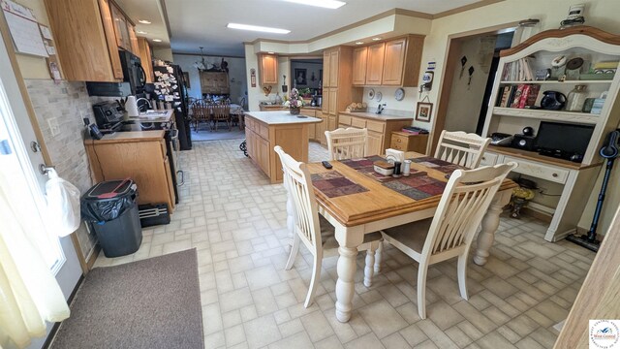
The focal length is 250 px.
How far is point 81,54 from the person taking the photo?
204 cm

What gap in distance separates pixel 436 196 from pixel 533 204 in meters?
2.25

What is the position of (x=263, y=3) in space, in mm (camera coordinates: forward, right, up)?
(3559, -657, 2391)

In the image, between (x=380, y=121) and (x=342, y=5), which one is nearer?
(x=342, y=5)

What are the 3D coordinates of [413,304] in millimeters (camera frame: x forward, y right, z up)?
(1712, 694, -877)

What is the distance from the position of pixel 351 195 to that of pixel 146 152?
2056 millimetres

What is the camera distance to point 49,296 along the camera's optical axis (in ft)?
4.17

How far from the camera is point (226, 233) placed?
252 centimetres

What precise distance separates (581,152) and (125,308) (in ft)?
12.8

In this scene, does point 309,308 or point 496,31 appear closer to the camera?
point 309,308

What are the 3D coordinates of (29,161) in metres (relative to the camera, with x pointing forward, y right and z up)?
(1.46, -1.61, 0.07)

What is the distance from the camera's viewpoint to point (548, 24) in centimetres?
265

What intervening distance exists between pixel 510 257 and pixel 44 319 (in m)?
3.22

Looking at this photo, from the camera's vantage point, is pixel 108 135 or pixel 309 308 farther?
pixel 108 135

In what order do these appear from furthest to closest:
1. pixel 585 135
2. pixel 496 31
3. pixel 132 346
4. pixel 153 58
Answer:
pixel 153 58
pixel 496 31
pixel 585 135
pixel 132 346

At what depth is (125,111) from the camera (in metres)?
3.35

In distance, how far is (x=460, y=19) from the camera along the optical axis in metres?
3.50

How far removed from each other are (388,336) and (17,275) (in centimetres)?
182

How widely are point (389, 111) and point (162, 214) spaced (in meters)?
4.28

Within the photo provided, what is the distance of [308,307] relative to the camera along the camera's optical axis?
5.48 ft

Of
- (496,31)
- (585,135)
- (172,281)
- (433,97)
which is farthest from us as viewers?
(433,97)

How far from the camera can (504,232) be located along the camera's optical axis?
262cm

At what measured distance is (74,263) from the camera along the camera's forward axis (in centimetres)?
176
